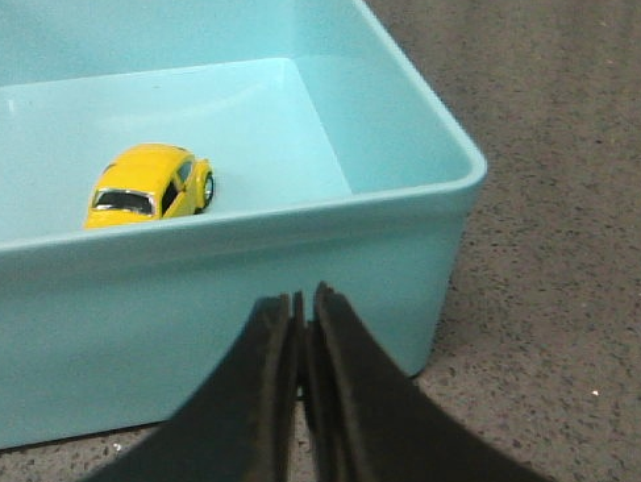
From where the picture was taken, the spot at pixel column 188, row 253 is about 187 mm away.
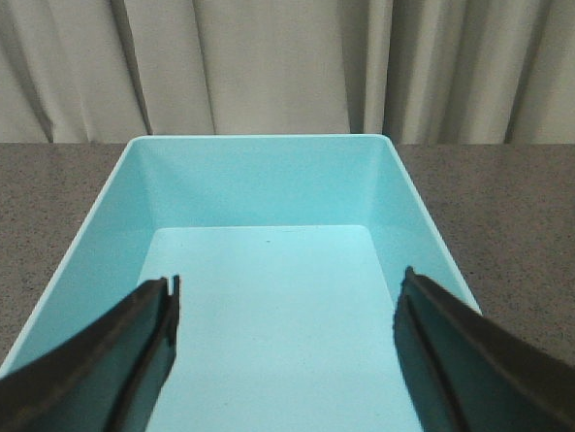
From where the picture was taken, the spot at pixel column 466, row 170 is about 597 mm away.
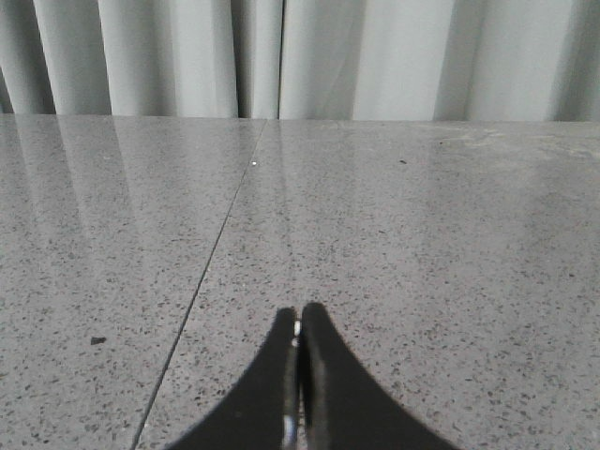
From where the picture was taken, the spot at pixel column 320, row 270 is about 303 mm away.
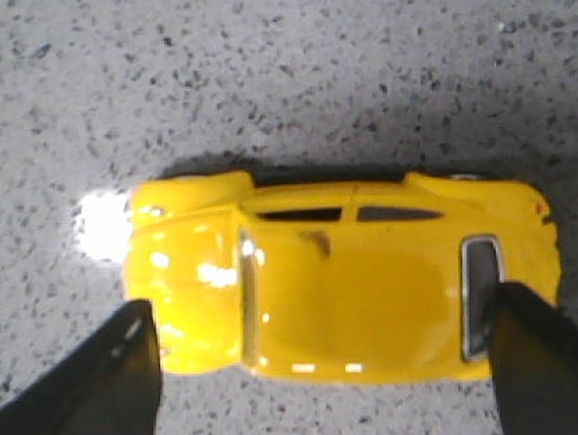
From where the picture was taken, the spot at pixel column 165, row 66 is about 180 mm away.
